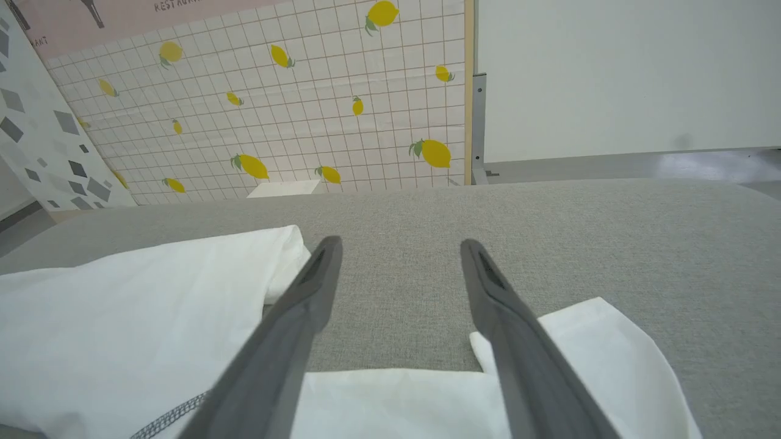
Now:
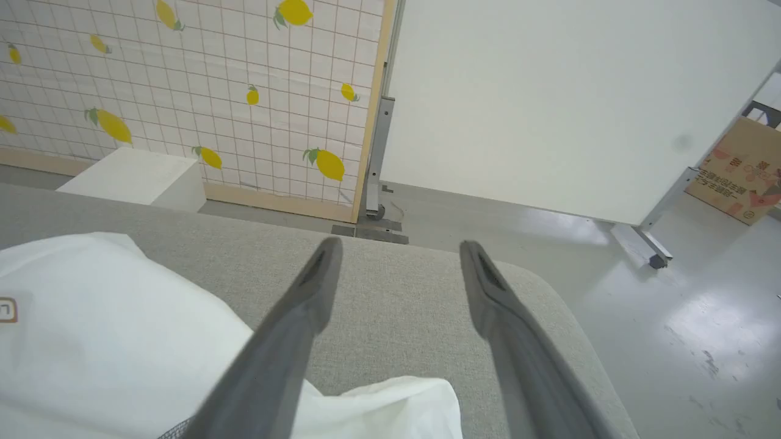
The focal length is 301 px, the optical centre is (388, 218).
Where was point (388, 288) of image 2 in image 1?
[563, 205]
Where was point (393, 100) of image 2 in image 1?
[484, 74]
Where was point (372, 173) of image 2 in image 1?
[476, 156]
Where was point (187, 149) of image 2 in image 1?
[311, 172]
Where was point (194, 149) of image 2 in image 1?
[316, 170]
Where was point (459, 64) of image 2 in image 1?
[549, 14]
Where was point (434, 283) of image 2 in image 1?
[613, 195]
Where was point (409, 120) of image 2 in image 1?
[506, 90]
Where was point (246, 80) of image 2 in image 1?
[350, 93]
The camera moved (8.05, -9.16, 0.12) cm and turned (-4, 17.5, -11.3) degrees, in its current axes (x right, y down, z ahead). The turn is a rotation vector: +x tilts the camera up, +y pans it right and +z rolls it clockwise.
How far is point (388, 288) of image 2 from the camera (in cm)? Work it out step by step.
Same point in image 1: (563, 205)
Lens distortion: small
With the camera's turn undone = (563, 205) rotated by (4, -17.5, 11.3) degrees = (458, 209)
Shift in y = 209 − 288 = -79 px
Pixels from centre = 209 − 218 = -9 px
Depth = (focal length × move down − pixels from centre × move ahead) / shift = (301 × (-9.16) − (-9) × 0.12) / (-79) = (-2757.16 − (-1.08)) / (-79) = -2756.08 / (-79) = 34.9 cm
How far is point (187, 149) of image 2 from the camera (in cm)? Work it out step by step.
Same point in image 1: (311, 172)
Lens distortion: small
With the camera's turn undone = (311, 172) rotated by (4, -17.5, 11.3) degrees = (215, 116)
Shift in y = 116 − 149 = -33 px
Pixels from centre = 116 − 218 = -102 px
Depth = (focal length × move down − pixels from centre × move ahead) / shift = (301 × (-9.16) − (-102) × 0.12) / (-33) = (-2757.16 − (-12.24)) / (-33) = -2744.92 / (-33) = 83.2 cm
